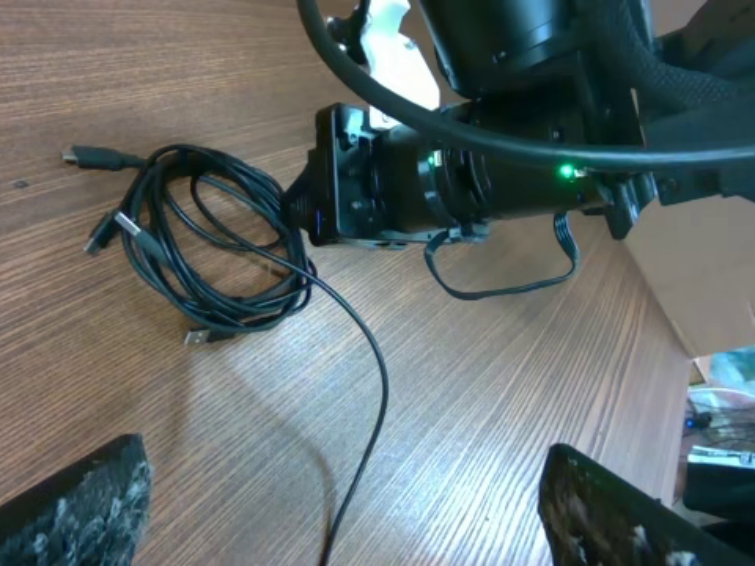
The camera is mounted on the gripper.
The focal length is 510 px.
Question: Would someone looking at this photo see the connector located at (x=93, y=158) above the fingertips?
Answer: Yes.

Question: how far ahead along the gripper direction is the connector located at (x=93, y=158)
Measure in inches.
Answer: 8.2 inches.

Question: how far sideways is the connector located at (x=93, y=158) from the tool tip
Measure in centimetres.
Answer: 14.0 centimetres to the left.

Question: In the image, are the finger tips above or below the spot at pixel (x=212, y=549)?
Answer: Above.

